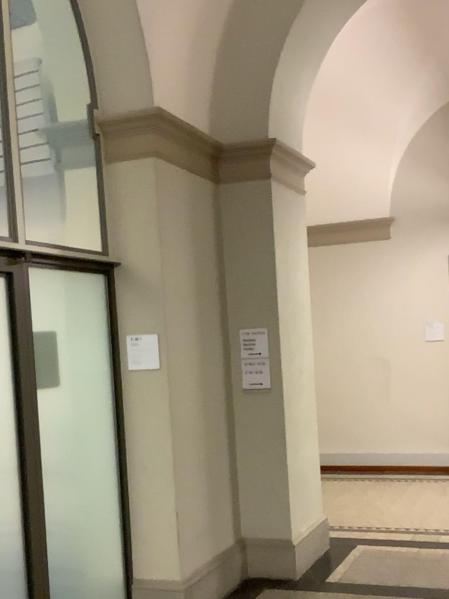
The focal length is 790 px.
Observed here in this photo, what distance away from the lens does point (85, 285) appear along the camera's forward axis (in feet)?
15.0

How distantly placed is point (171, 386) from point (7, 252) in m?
1.34

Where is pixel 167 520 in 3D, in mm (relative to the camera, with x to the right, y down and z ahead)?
(-338, 1294, 4609)

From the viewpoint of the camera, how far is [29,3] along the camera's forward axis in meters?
4.81

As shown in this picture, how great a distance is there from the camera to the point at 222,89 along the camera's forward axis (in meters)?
5.02

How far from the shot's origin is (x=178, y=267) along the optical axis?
16.1ft

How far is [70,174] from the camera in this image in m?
4.93

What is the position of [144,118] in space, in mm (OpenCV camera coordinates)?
(-468, -1068, 4836)

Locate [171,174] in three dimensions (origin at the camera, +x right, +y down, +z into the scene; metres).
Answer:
(-0.32, -0.76, 4.95)

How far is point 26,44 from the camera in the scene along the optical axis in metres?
4.92

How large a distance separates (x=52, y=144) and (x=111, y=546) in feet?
8.03

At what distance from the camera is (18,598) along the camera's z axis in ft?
12.5

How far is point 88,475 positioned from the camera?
446 centimetres

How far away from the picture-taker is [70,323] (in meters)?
4.39
